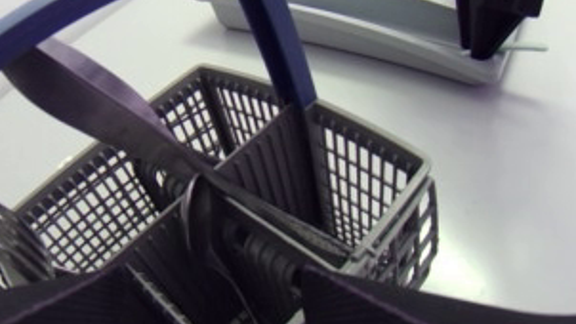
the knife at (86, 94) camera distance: 0.134 metres.
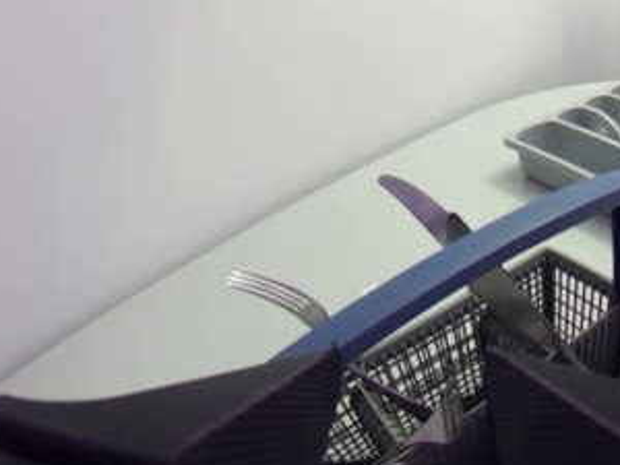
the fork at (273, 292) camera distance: 0.274 metres.
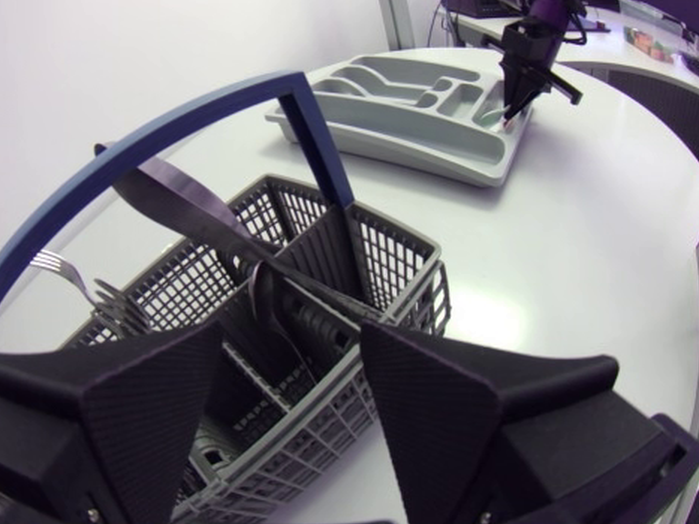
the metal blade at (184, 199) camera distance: 0.138 metres.
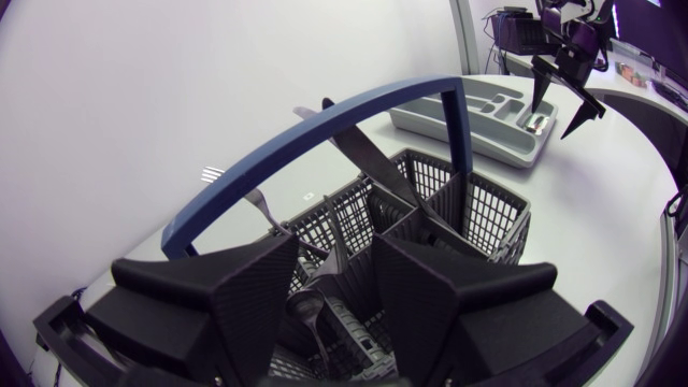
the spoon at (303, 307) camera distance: 0.151 metres.
